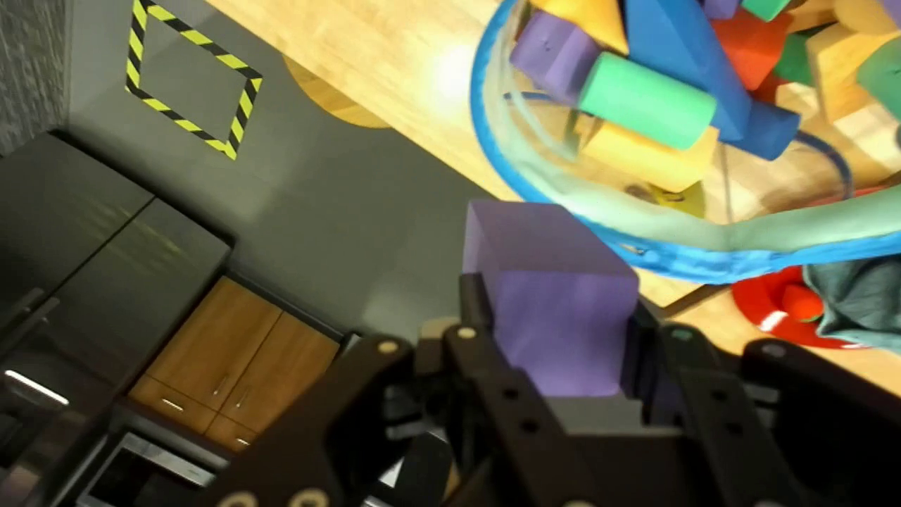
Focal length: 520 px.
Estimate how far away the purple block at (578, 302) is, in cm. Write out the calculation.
Real size ~ 4.0 cm
Edge pixels: (489, 296), (635, 306)
Apparent size = sqrt((635 - 489)**2 + (306 - 296)**2) = 146 px
Distance = focal length * real size / apparent size = 520 * 4.0 / 146 = 14.2 cm
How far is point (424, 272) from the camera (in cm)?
233.5
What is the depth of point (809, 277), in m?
0.579
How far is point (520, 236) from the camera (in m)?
0.165
